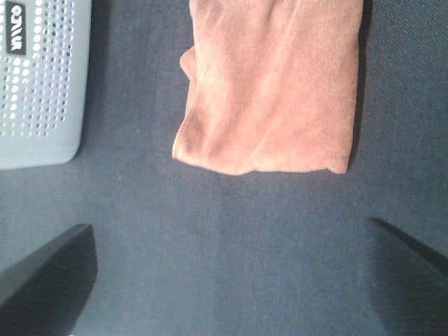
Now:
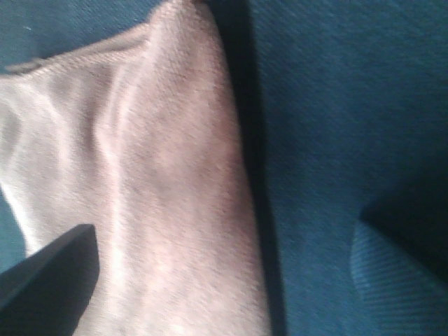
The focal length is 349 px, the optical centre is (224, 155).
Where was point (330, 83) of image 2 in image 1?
out of view
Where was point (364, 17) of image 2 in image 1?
out of view
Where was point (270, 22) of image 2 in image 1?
out of view
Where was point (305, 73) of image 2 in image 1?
out of view
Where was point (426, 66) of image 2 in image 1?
out of view
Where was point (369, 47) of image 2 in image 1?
out of view
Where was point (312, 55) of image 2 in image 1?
out of view
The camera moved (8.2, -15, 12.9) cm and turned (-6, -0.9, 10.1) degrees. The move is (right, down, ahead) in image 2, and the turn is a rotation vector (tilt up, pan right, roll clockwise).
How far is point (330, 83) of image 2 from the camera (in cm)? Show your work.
Same point in image 1: out of view, so can't triangulate
Estimated depth ~ 12.7 cm
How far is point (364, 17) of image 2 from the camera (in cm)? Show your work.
Same point in image 1: out of view, so can't triangulate
Estimated depth ~ 11.7 cm
